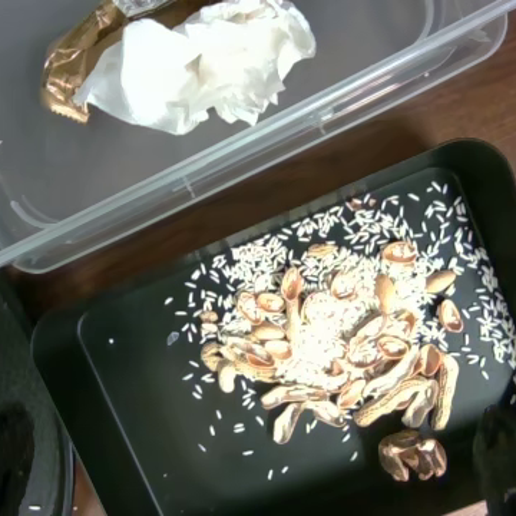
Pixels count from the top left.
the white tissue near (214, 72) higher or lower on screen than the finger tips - higher
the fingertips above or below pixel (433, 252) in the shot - below
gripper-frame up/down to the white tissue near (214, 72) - up by 2.3 inches
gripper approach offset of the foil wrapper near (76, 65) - 7.5 inches
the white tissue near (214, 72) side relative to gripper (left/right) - left
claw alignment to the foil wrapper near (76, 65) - left by 3.7 inches and up by 2.4 inches
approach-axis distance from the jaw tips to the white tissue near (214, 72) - 6.3 inches
